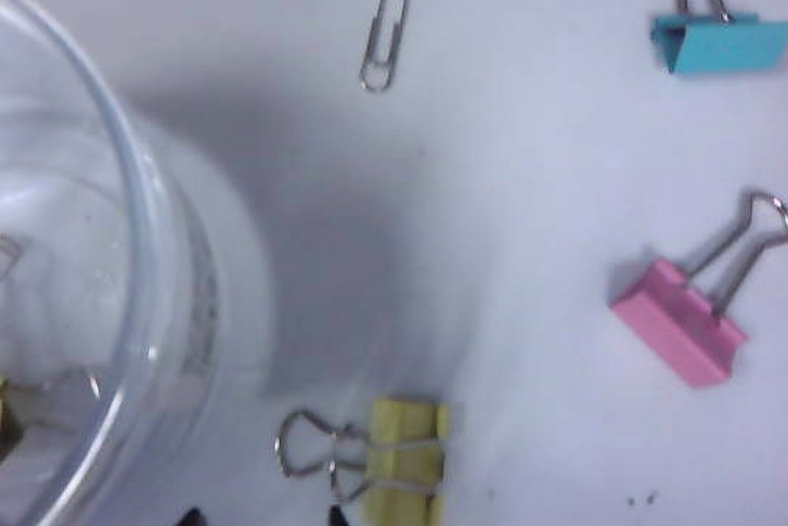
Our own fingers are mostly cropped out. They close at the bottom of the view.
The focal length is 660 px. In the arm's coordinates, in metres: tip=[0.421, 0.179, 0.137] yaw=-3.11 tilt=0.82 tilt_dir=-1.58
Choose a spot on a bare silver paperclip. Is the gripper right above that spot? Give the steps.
Bare silver paperclip: at (384, 63)
Spot straight below the gripper: (284, 491)
Error right in the picture ≈ 0.021 m
Error up in the picture ≈ 0.102 m
Picture right, in the arm's axes = (cos(yaw), sin(yaw)) = (cos(-3.11), sin(-3.11)) = (-1.000, -0.032)
Picture up, in the arm's axes = (-sin(yaw), cos(yaw)) = (0.032, -1.000)
Move = error right * picture right + error up * picture up = 0.021 * (-1.000, -0.032) + 0.102 * (0.032, -1.000) = (-0.018, -0.103) m
New position = tip + move = (0.421, 0.179) + (-0.018, -0.103) = (0.403, 0.076) m
Distance to move = sqrt((-0.018)^2 + (-0.103)^2) = 0.105 m
Lined up (within 0.02 m)? 0.105 >= 0.02, so no
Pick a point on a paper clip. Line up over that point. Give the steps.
Paper clip: at (687, 326)
Spot straight below the gripper: (284, 491)
Error right in the picture ≈ 0.086 m
Error up in the picture ≈ 0.036 m
Picture right, in the arm's axes = (cos(yaw), sin(yaw)) = (cos(-3.11), sin(-3.11)) = (-1.000, -0.032)
Picture up, in the arm's axes = (-sin(yaw), cos(yaw)) = (0.032, -1.000)
Move = error right * picture right + error up * picture up = 0.086 * (-1.000, -0.032) + 0.036 * (0.032, -1.000) = (-0.085, -0.039) m
New position = tip + move = (0.421, 0.179) + (-0.085, -0.039) = (0.336, 0.140) m
Distance to move = sqrt((-0.085)^2 + (-0.039)^2) = 0.094 m
Lined up before the move (within 0.02 m)? 0.094 >= 0.02, so no
